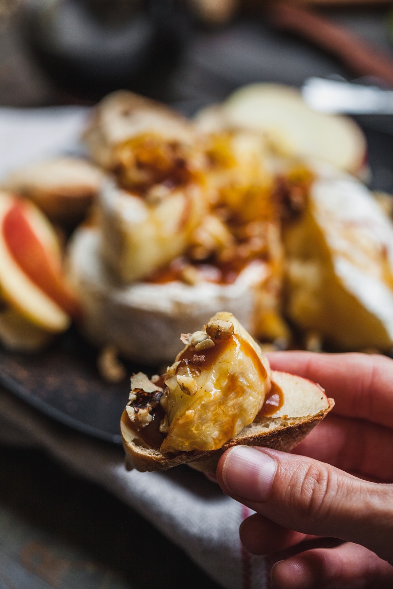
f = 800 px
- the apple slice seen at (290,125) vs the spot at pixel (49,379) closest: The spot at pixel (49,379)
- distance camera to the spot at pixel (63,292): 27.1 cm
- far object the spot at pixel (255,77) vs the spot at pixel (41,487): The spot at pixel (255,77)
